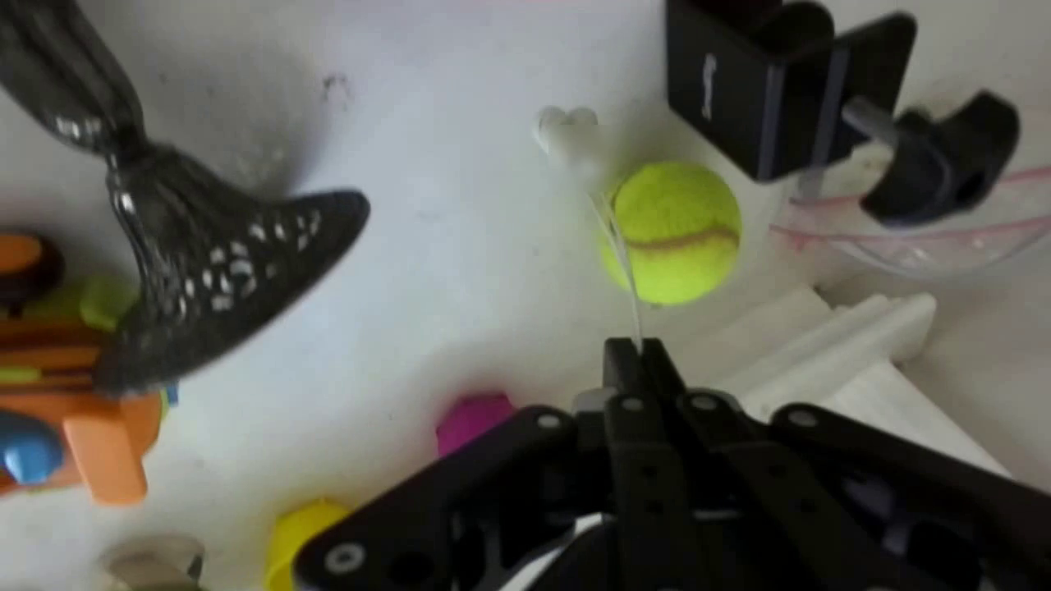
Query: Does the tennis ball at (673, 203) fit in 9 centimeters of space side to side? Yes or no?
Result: Yes.
